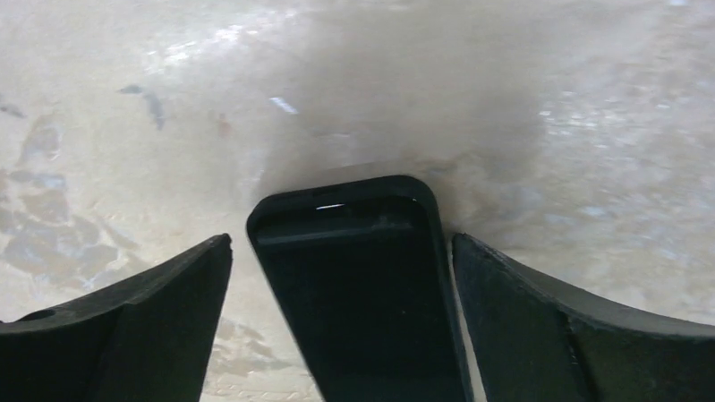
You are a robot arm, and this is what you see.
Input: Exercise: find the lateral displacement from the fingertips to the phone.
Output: 0.004 m right
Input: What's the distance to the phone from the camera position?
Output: 0.145 m
